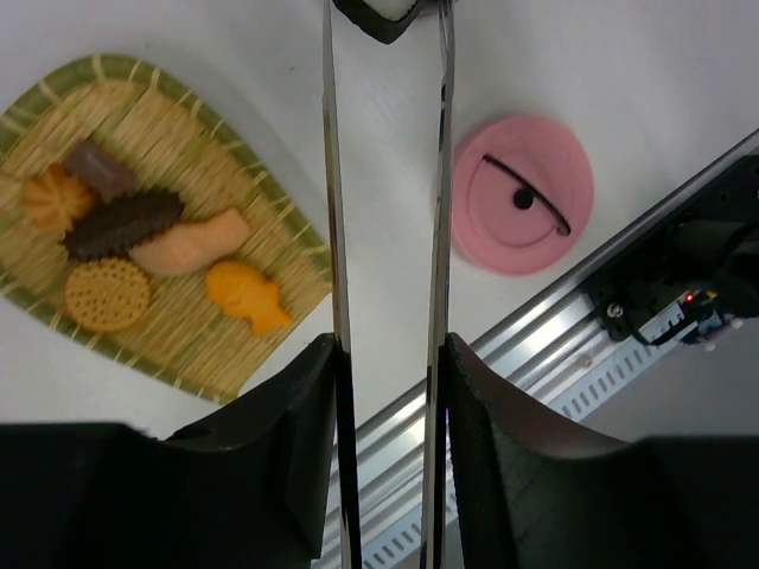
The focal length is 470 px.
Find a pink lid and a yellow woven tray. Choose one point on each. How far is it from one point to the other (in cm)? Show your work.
Pink lid: at (510, 240), depth ≈ 36.0 cm
Yellow woven tray: at (114, 100), depth ≈ 27.4 cm
Difference in the image plane ≈ 27.0 cm
Depth difference = 36.0 - 27.4 = 8.6 cm
Total distance = sqrt(difference in the image plane^2 + depth difference^2) = sqrt(27.0^2 + 8.6^2) = 28.3 cm
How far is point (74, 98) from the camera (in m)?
0.266
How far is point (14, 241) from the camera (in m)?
0.279
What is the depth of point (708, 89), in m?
0.385
